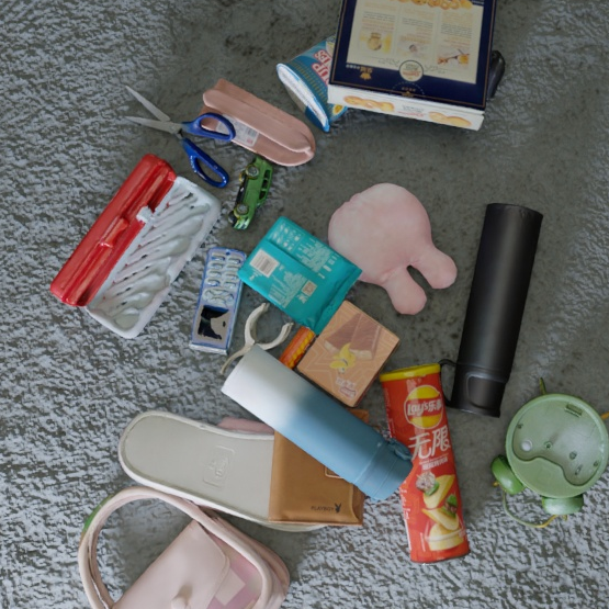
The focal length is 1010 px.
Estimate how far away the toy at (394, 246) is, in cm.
118.9
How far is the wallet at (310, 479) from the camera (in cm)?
113.1
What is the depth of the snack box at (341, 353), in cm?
115.3
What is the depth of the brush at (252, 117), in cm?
120.8
